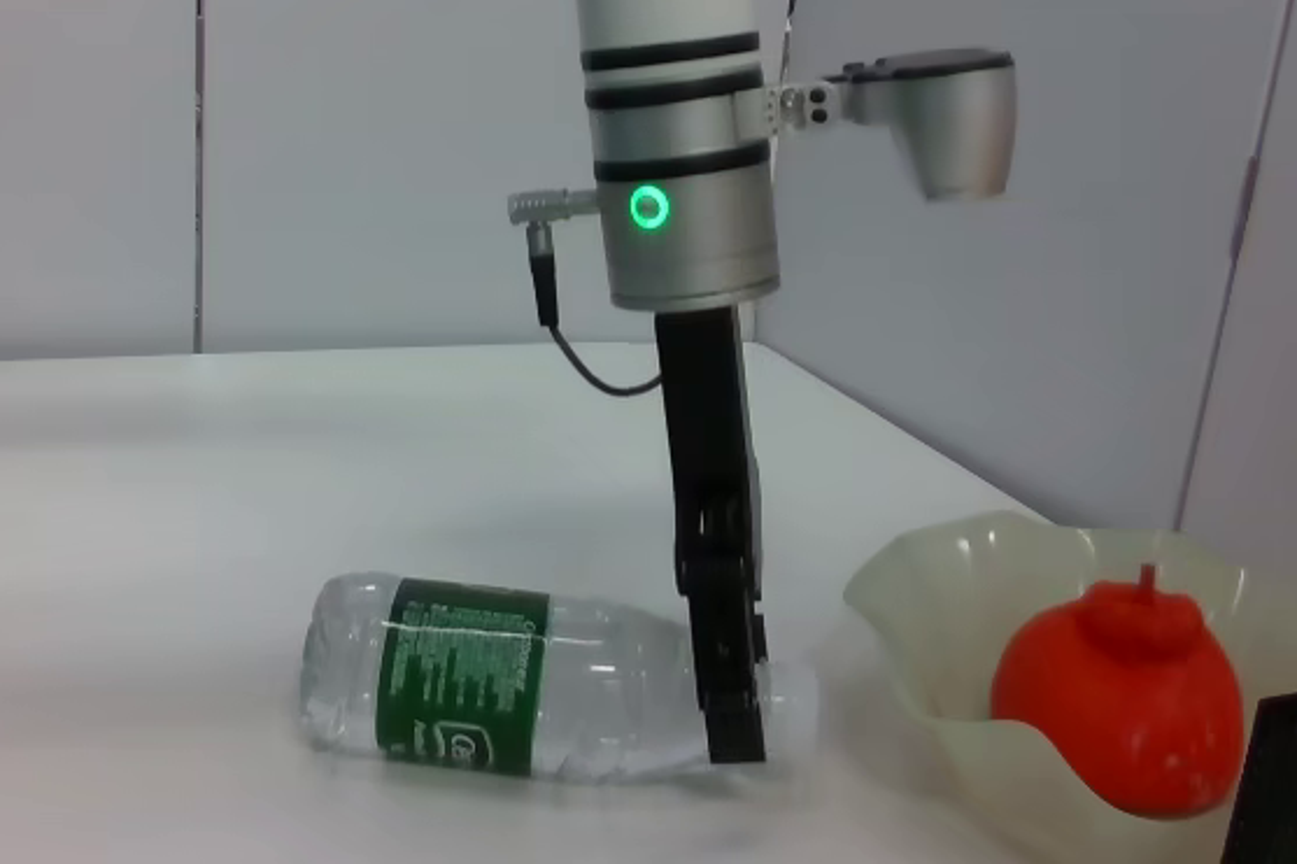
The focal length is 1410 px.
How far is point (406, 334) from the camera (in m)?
0.98
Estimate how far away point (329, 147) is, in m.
0.93
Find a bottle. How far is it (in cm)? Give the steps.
Location: (422, 671)
Edges: (498, 770), (520, 593)
Span in the image = √((520 − 498)² + (770 − 593)²) = 178 px
True span ≈ 6.0 cm
Depth = focal length × true span ÷ span in the image = 1410 × 6.0 ÷ 178 = 47.5 cm
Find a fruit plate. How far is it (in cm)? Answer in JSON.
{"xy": [951, 590], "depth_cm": 58.4}
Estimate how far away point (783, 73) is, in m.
1.02
